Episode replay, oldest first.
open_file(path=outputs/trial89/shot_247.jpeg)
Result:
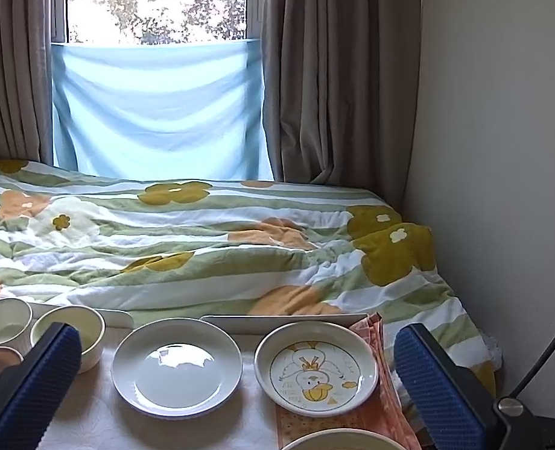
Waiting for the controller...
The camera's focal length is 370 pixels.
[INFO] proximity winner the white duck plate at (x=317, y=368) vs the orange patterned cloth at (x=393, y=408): the orange patterned cloth
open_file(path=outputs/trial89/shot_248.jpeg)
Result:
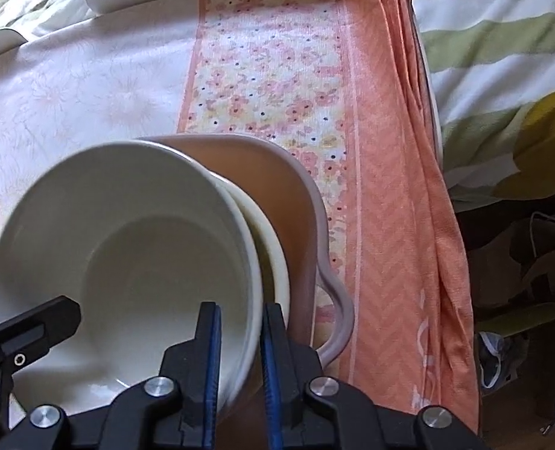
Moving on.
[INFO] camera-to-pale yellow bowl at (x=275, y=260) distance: 12.3cm
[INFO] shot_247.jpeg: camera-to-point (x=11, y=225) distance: 100.7cm
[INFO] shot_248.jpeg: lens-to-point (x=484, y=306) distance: 66.1cm
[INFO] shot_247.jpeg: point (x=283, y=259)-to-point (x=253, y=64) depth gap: 52.3cm
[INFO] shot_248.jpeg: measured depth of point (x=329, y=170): 20.2cm
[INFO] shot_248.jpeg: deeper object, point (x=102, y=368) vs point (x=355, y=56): point (x=355, y=56)
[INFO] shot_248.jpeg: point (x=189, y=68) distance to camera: 23.8cm
